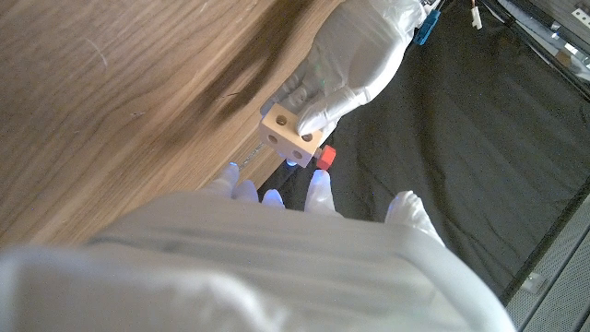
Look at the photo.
- which one is more distant point (226,16) or point (162,187)
Reply in plain English.
- Point (162,187) is further away.
- How far does the block seen at (287,135) lie from the point of view of this shot, in centimetres? Reply in plain English.
- That's 22.2 cm.
- What's the depth of point (513,18) in this frame, in centimetres? Reply in plain English.
- 79.6 cm, roughly.
- what depth is point (67,11) at
In centimetres, please. Reply in plain English.
- It's 11.7 cm away.
- I'd like the distance from the camera to point (405,129). In centimetres, please. Reply in plain English.
- Depth: 74.7 cm.
- If I'm looking through this camera, how far away is point (522,125), in centimetres? Reply in plain English.
- Around 73.9 cm.
- Does point (492,189) fall at a range of less than 200 cm from the camera?
- Yep.
